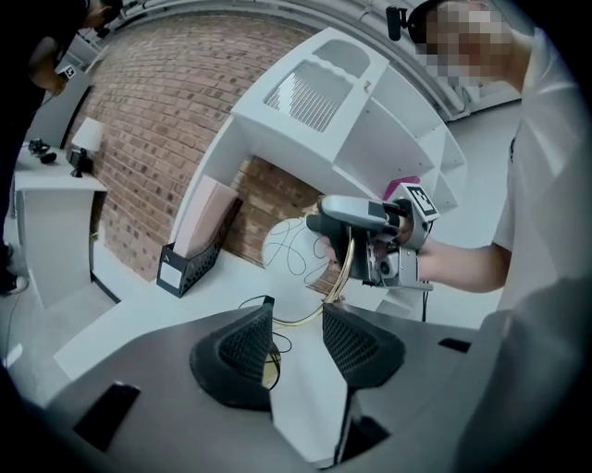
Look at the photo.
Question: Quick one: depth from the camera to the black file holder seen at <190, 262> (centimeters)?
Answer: Approx. 30.1 cm.

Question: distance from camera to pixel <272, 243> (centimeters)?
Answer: Approx. 23.2 cm.

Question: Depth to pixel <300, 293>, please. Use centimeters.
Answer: Approx. 64.1 cm.

